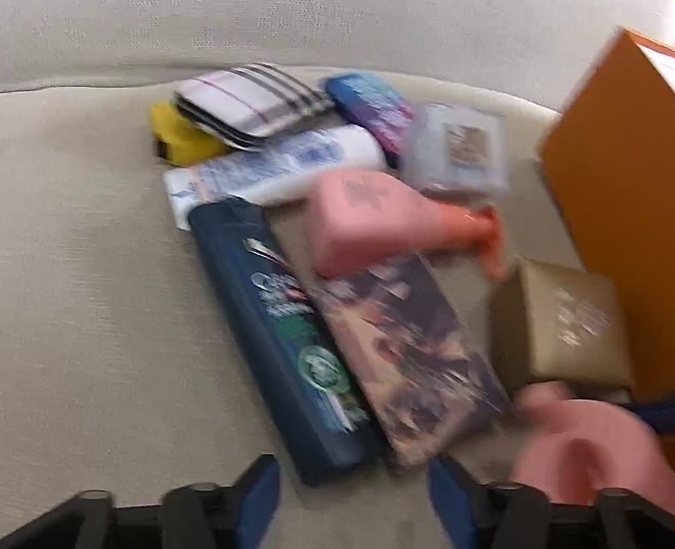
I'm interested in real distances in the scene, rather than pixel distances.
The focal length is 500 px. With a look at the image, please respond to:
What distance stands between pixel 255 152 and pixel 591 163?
0.633 ft

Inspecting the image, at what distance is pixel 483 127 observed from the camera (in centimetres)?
24.7

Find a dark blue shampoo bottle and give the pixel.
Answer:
(286,335)

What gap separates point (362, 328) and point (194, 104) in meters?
0.145

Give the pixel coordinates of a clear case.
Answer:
[460, 147]

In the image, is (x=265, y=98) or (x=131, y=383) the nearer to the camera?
(x=131, y=383)

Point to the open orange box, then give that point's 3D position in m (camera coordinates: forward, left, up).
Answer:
(654, 221), at (0.226, -0.166, 0.034)

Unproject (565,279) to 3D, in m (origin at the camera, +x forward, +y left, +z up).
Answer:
(0.225, -0.110, 0.000)

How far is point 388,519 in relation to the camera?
192 mm

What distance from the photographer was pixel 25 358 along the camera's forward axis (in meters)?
0.201

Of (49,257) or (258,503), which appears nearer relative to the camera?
(258,503)

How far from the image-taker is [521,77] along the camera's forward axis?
40.0 centimetres

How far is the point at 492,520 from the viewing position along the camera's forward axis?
8.6cm

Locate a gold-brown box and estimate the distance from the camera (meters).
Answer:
[560, 328], 0.209 meters

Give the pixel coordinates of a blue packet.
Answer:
[373,107]

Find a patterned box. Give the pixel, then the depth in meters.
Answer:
[407, 355], 0.213 meters

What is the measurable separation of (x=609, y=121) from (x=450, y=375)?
6.84 inches

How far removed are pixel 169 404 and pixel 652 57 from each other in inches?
12.76

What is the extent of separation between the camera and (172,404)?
20.1cm

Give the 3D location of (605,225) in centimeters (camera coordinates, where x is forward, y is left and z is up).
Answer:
(26.2, -15.5, 3.3)

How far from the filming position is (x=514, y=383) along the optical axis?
214 mm

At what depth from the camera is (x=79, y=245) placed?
23.7 centimetres

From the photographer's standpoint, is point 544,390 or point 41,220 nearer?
point 544,390
